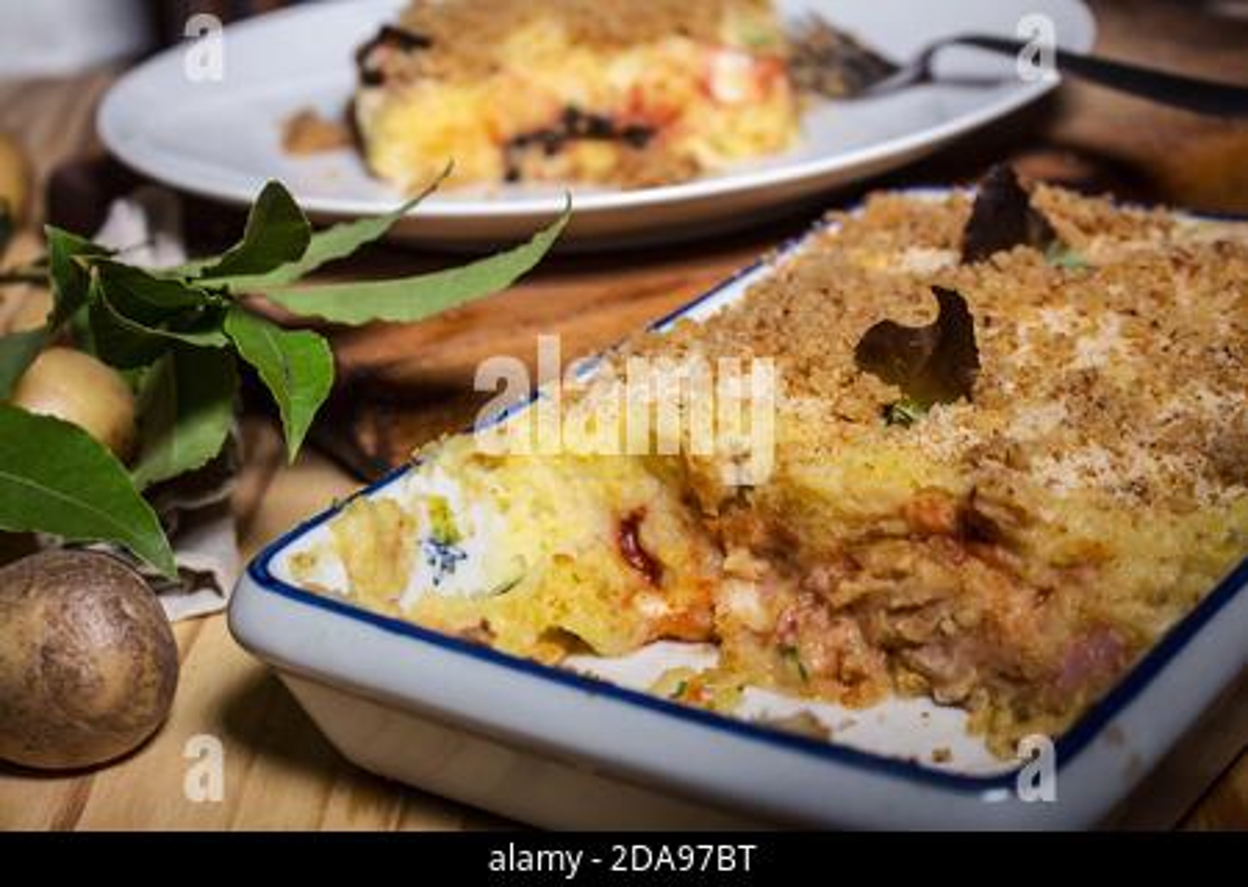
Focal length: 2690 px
**Question:** Any idea how wide the dried leaf seen at x=924, y=356 is? I need it in cm.
**Answer:** approximately 3.2cm

**Question:** How much distance separates the camera from the dried leaf seen at x=924, y=356? I need it in cm.
**Answer:** approximately 74.3cm

**Question:** What depth would a depth sensor at the camera report for the green leaf seen at x=417, y=286? I need it in cm.
**Answer:** approximately 80.5cm

**Question:** What is the depth value of the raw potato seen at x=81, y=397? I need it in cm.
**Answer:** approximately 81.7cm

**Question:** Before I go further, how long is the green leaf seen at x=417, y=286? I need it in cm.
**Answer:** approximately 9.2cm

